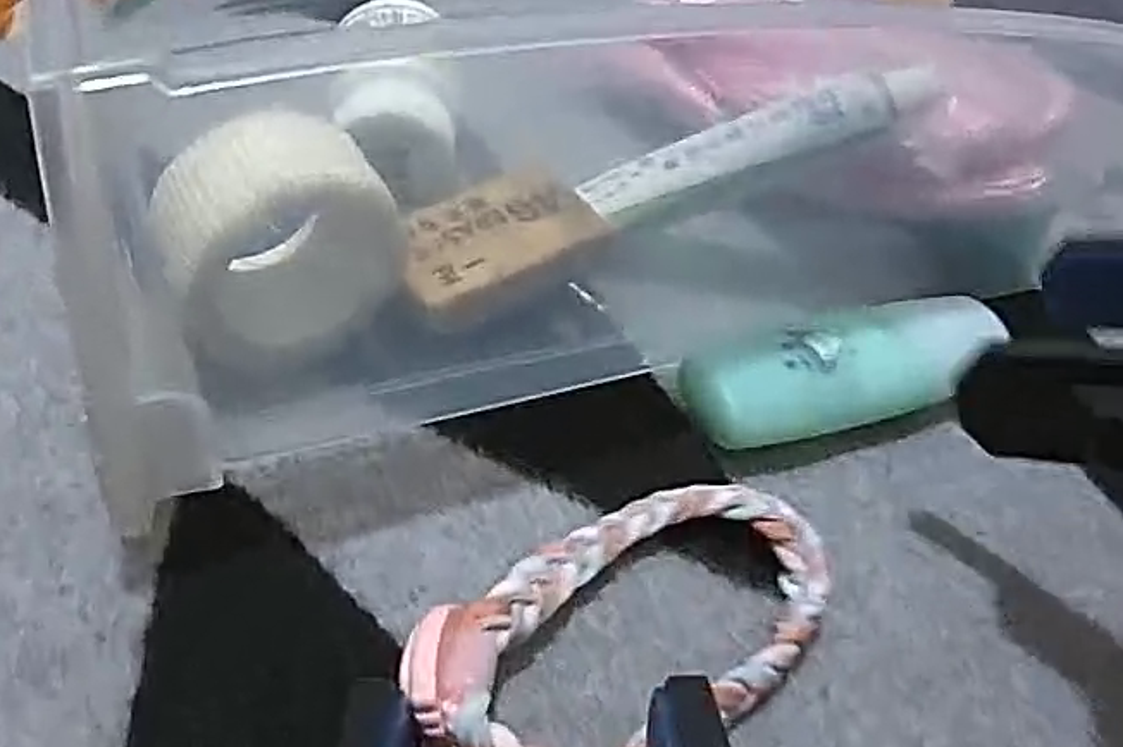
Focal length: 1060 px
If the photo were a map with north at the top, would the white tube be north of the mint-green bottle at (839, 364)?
Yes
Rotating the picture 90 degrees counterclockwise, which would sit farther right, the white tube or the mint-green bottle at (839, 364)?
The mint-green bottle
